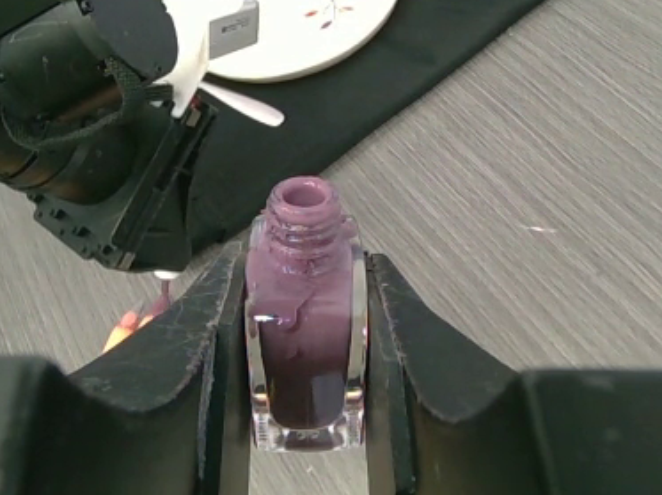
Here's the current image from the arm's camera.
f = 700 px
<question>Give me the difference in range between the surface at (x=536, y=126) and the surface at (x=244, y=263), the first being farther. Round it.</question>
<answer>35 cm</answer>
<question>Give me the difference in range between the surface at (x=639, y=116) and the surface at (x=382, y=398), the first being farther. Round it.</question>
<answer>37 cm</answer>
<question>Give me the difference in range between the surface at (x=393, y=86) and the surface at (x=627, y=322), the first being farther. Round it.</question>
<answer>11 cm</answer>
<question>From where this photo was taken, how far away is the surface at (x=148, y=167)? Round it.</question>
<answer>34 cm</answer>
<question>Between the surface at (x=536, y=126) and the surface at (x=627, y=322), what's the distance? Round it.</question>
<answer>15 cm</answer>
